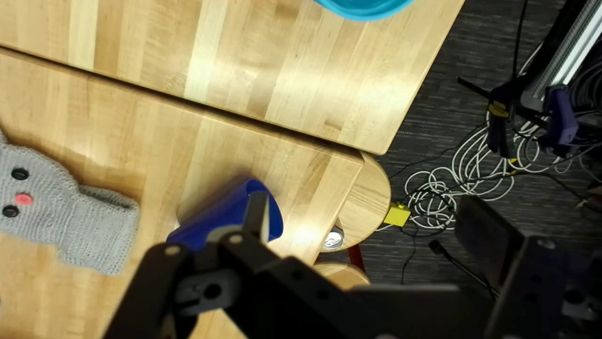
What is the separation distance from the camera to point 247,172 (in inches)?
19.09

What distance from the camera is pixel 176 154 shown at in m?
0.464

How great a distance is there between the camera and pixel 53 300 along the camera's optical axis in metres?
0.569

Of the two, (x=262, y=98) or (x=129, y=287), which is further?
(x=262, y=98)

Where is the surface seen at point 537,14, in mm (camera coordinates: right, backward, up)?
(931, -1363, 611)

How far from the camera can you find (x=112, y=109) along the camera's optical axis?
42.7cm

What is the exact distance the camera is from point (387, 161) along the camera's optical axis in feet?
5.424

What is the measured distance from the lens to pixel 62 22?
1.238 feet

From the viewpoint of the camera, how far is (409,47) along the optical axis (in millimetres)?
422

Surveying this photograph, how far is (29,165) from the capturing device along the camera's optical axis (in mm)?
426

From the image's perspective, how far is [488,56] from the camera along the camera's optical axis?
144.3 cm

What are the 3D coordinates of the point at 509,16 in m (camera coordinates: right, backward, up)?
(0.822, -1.363, 0.605)

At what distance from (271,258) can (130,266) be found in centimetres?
53.2

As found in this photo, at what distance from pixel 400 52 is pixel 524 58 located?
134.4cm

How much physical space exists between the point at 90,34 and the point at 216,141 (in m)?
0.182

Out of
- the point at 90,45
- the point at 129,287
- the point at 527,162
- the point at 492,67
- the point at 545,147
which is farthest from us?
the point at 527,162

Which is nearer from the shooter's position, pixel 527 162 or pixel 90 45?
pixel 90 45

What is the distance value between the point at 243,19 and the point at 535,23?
1466 millimetres

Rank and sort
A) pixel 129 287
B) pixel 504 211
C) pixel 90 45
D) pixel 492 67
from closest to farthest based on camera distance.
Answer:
pixel 129 287
pixel 90 45
pixel 492 67
pixel 504 211

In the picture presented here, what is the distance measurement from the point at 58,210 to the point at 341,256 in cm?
104.4

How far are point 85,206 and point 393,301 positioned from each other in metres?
0.468

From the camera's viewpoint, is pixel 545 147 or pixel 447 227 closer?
pixel 545 147

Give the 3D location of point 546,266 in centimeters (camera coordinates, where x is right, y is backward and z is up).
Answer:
(6.9, -9.7, -2.7)
